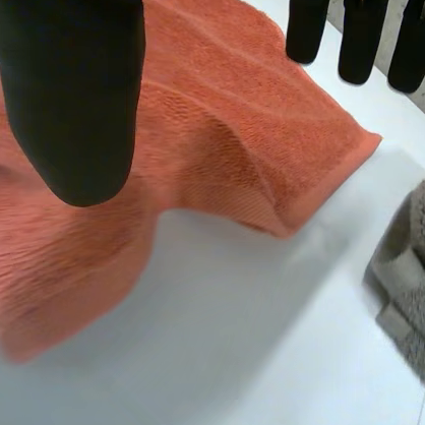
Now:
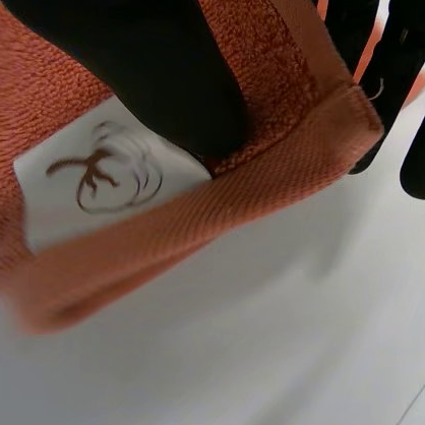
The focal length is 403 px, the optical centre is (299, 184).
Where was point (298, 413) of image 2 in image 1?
out of view
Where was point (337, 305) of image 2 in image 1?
out of view
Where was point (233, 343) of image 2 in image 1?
out of view
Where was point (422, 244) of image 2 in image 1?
[332, 389]
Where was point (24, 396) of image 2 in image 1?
out of view
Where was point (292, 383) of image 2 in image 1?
out of view
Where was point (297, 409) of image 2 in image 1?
out of view
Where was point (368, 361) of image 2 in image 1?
out of view
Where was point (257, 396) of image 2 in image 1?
out of view
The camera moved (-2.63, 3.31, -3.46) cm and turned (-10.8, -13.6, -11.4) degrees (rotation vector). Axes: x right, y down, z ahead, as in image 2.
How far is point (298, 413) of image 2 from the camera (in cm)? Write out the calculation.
Same point in image 1: out of view, so can't triangulate
Estimated depth ≈ 19.3 cm
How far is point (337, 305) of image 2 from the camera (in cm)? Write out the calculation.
Same point in image 1: out of view, so can't triangulate
Estimated depth ≈ 20.9 cm
